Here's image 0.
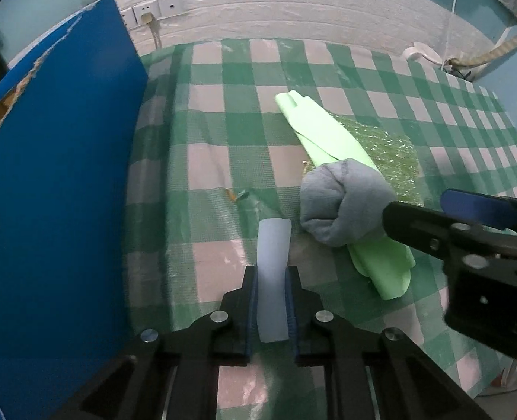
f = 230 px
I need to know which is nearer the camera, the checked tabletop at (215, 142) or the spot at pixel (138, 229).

The spot at pixel (138, 229) is closer.

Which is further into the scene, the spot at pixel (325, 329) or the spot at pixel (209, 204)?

The spot at pixel (209, 204) sits farther back.

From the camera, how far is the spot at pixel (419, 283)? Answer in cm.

14.3cm.

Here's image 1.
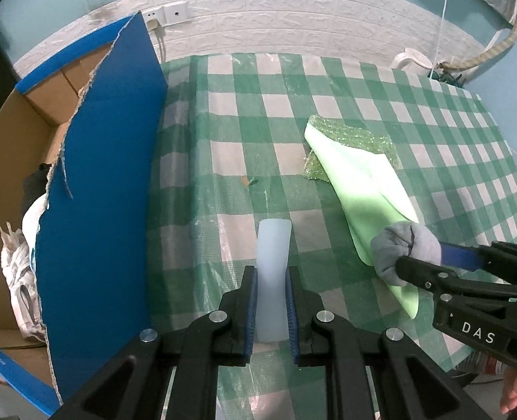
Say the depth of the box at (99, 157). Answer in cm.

The camera is 11.1cm from the box at (99, 157).

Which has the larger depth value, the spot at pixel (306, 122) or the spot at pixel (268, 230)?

The spot at pixel (306, 122) is deeper.

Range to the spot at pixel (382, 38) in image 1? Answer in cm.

Roughly 60.8cm from the viewpoint.

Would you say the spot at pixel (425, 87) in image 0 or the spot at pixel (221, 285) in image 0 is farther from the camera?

Probably the spot at pixel (425, 87) in image 0.

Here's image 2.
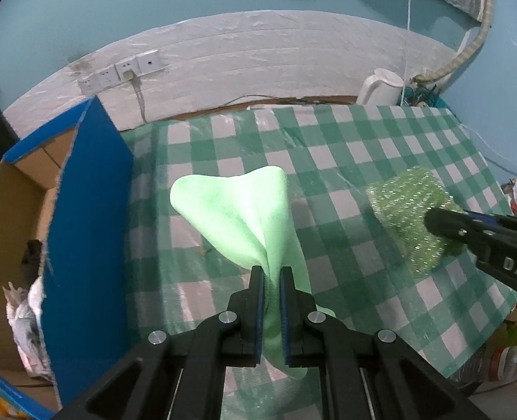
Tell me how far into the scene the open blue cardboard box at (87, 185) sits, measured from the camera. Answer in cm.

Roughly 16.2cm from the viewpoint.

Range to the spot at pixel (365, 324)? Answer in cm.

Roughly 18.9cm.

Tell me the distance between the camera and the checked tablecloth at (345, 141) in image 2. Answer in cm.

Close to 30.0cm.

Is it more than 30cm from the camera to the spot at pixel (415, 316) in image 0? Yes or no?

no

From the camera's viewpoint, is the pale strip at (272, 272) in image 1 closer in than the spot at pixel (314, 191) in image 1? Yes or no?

yes

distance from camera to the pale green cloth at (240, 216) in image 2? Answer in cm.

Maybe 14.0cm.

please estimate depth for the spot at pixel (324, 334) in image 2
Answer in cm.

6.8cm or so.

